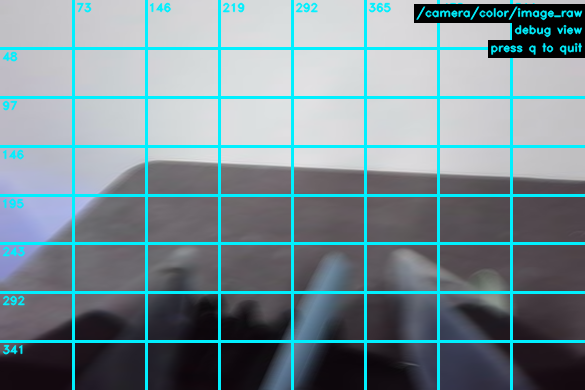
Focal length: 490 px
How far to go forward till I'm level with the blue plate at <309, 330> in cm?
22.9 cm.

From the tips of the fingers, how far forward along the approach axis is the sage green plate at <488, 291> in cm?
22.3 cm.

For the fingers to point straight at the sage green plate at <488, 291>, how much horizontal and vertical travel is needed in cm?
Right 15.8 cm, down 16.5 cm.

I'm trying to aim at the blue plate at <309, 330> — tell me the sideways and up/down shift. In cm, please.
Right 1.3 cm, down 20.9 cm.

